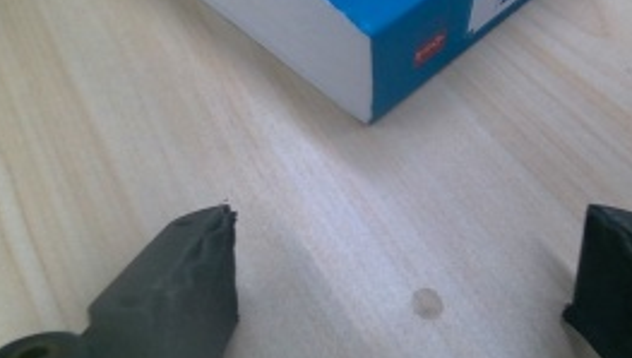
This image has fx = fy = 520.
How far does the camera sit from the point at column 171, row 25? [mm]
approximately 161 mm
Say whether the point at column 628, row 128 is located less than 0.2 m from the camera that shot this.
yep
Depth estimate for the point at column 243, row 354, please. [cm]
approximately 10.3 cm
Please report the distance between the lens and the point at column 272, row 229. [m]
approximately 0.119 m
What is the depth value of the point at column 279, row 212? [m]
approximately 0.121 m
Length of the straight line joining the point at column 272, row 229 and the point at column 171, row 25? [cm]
approximately 7.8 cm
